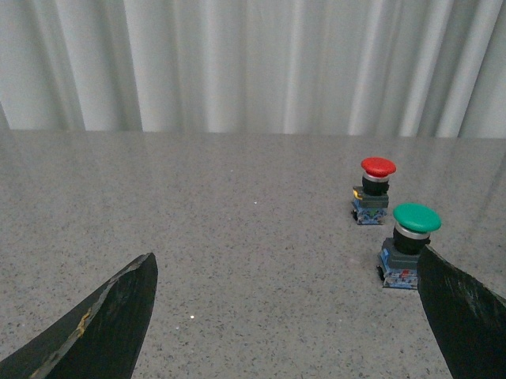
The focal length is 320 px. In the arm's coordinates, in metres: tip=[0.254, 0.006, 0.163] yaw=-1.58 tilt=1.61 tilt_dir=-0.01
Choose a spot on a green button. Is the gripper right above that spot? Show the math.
Green button: at (417, 217)
Spot straight below the gripper: below the picture
Error right in the picture ≈ 0.130 m
Error up in the picture ≈ 0.143 m
Picture right, in the arm's axes = (cos(yaw), sin(yaw)) = (cos(-1.58), sin(-1.58)) = (-0.009, -1.000)
Picture up, in the arm's axes = (-sin(yaw), cos(yaw)) = (1.000, -0.009)
Move = error right × picture right + error up × picture up = 0.130 × (-0.009, -1.000) + 0.143 × (1.000, -0.009) = (0.142, -0.131) m
New position = tip + move = (0.254, 0.006) + (0.142, -0.131) = (0.396, -0.125) m
Length of the move = √(0.142² + (-0.131)²) = 0.193 m
Lined up (within 0.02 m)? 0.193 ≥ 0.02, so no
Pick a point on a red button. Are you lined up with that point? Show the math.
Red button: at (376, 166)
Spot straight below the gripper: below the picture
Error right in the picture ≈ 0.132 m
Error up in the picture ≈ 0.248 m
Picture right, in the arm's axes = (cos(yaw), sin(yaw)) = (cos(-1.58), sin(-1.58)) = (-0.009, -1.000)
Picture up, in the arm's axes = (-sin(yaw), cos(yaw)) = (1.000, -0.009)
Move = error right × picture right + error up × picture up = 0.132 × (-0.009, -1.000) + 0.248 × (1.000, -0.009) = (0.247, -0.134) m
New position = tip + move = (0.254, 0.006) + (0.247, -0.134) = (0.501, -0.128) m
Length of the move = √(0.247² + (-0.134)²) = 0.281 m
Lined up (within 0.02 m)? 0.281 ≥ 0.02, so no
